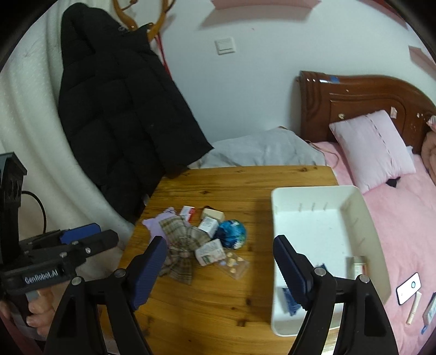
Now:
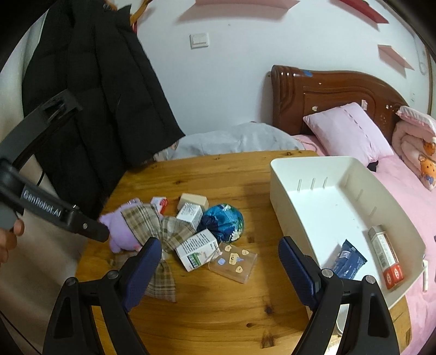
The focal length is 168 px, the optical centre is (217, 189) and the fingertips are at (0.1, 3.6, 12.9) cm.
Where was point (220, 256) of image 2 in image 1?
[223, 259]
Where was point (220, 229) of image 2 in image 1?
[227, 239]
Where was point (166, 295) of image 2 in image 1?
[185, 280]
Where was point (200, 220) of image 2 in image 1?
[216, 230]
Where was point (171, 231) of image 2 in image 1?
[194, 237]
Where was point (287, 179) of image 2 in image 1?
[289, 202]
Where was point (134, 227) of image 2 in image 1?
[168, 233]
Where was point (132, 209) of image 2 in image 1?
[167, 220]
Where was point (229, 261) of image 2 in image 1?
[228, 264]
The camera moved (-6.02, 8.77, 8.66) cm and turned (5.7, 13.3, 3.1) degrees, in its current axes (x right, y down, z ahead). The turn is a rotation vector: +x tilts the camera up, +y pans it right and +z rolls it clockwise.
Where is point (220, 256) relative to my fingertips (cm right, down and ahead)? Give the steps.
In image 1: (223, 259)
Lens distortion: small
Without the rotation = (223, 259) rotated by (-5.7, -13.3, -3.1) degrees = (187, 282)
Parallax in x = 187 - 220 = -33 px
Pixels from centre = 187 - 217 = -30 px
Depth = (focal length * move right - pixels from centre * move ahead) / parallax = (168 * (-6.02) - (-30) * 8.66) / (-33) = (-1011.36 - (-259.8)) / (-33) = -751.56 / (-33) = 22.8 cm
Right of the camera ~ 0.3 cm
Down from the camera ~ 9.6 cm
From the fingertips = (right, down, depth) - fingertips = (0.3, 9.6, 22.8) - (0.1, 3.6, 12.9) = (0.2, 6.0, 9.9) cm
Between the fingers? no
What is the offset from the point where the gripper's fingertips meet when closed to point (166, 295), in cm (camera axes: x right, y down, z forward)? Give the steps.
In image 1: (185, 280)
Lens distortion: too large to triangulate
Estimated depth ~ 20.7 cm
Right of the camera ~ -7.7 cm
Down from the camera ~ 15.9 cm
From the fingertips = (right, down, depth) - fingertips = (-7.7, 15.9, 20.7) - (0.1, 3.6, 12.9) = (-7.8, 12.3, 7.8) cm
Between the fingers? no
